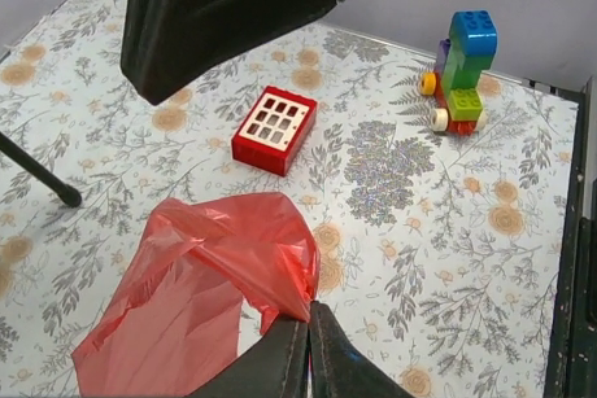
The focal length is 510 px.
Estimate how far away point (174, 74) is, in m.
0.184
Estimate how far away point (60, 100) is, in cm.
60.2
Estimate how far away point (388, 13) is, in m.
0.713
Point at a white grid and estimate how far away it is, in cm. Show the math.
Position in the image: (274, 123)
Endpoints: (253, 110), (296, 131)
Apparent span = sqrt((296 - 253)^2 + (131 - 110)^2) = 48 px
Physical span ≈ 5.6 cm
Depth = focal length * physical span / apparent span = 510 * 5.6 / 48 = 59.5 cm
